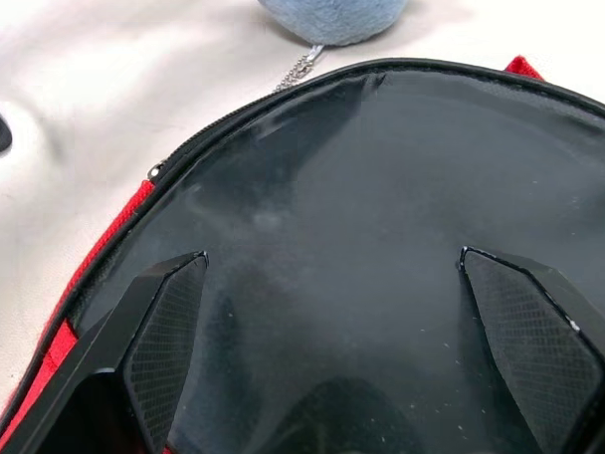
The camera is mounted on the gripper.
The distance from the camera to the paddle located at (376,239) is 11.7 cm.
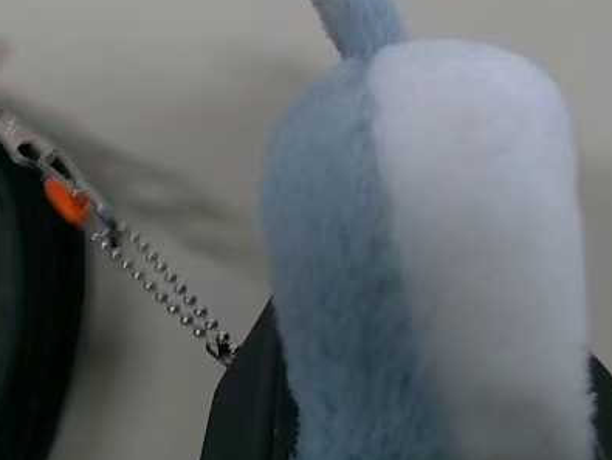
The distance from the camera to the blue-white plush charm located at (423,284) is 5.8 cm.
